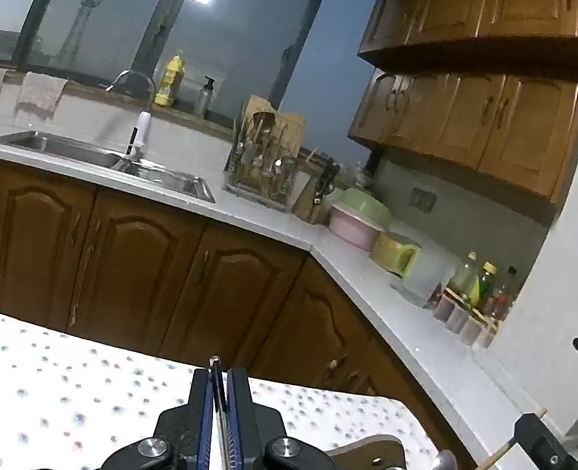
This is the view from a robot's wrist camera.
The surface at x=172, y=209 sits 1047mm from the camera.
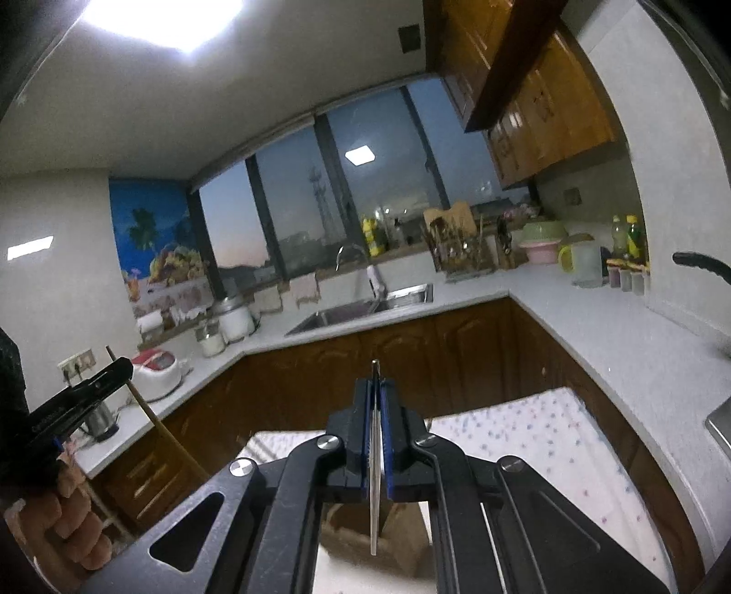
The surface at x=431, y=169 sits 1684mm from the camera.
